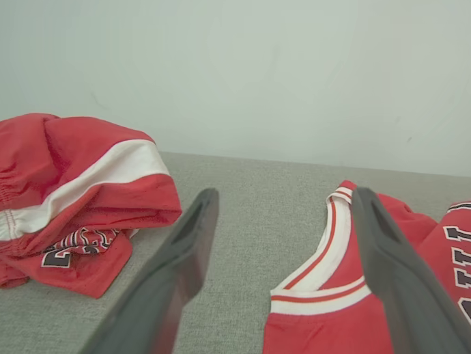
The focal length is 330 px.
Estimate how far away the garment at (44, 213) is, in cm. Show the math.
Actual size ~ 12.1 cm
Endpoints: (38, 280), (55, 117)
Apparent size = sqrt((55 - 38)**2 + (280 - 117)**2) = 164 px
Distance = focal length * actual size / apparent size = 330 * 12.1 / 164 = 24.3 cm
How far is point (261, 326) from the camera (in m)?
0.23
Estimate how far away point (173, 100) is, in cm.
59.7
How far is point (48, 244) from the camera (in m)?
0.23
